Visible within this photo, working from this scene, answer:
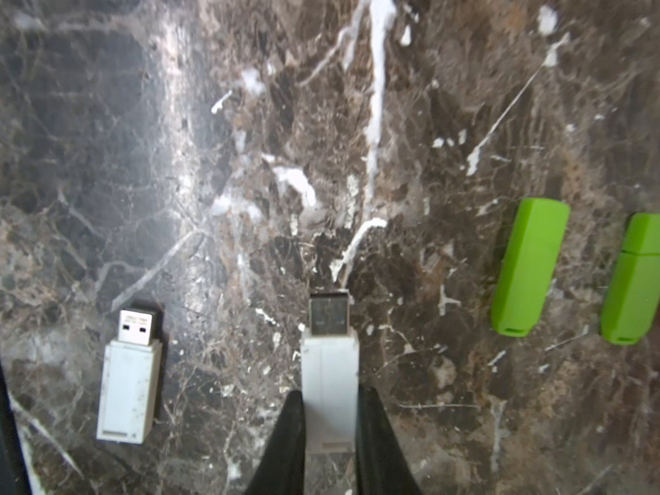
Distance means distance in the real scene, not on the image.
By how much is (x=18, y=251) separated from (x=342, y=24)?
0.144 metres

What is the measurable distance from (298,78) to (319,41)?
14 mm

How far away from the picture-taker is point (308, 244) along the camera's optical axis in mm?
116

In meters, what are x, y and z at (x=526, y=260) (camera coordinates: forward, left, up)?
(0.118, -0.084, -0.005)

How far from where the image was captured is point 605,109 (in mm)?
117

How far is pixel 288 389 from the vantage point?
0.128m

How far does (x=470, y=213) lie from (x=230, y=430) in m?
0.142

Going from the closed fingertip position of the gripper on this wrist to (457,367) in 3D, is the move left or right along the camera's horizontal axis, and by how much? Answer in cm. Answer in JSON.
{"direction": "right", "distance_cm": 6.1}

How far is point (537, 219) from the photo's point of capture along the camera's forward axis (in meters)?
0.115

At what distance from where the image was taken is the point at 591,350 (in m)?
0.142

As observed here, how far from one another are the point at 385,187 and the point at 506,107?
0.191 feet

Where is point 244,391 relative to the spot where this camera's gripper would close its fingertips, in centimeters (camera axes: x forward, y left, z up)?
(3.1, 4.0, -1.0)

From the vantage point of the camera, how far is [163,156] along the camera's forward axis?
0.104m

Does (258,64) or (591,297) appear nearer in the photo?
(258,64)

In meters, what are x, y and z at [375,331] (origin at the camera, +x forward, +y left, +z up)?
(0.127, -0.021, -0.035)

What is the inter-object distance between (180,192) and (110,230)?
0.030 meters

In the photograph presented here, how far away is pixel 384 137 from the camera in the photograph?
110mm

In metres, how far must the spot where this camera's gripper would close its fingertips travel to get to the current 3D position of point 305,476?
0.072

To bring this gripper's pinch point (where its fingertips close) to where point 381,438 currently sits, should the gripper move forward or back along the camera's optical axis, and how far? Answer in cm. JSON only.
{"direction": "back", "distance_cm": 2.5}

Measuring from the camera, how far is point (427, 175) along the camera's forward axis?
11.5cm

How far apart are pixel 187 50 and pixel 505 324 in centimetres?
16.4

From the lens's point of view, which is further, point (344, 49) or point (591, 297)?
point (591, 297)

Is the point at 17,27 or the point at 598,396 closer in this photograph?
the point at 17,27

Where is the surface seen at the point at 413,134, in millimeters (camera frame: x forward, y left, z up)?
(111, -34, 43)

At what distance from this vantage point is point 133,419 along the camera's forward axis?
11.5 cm
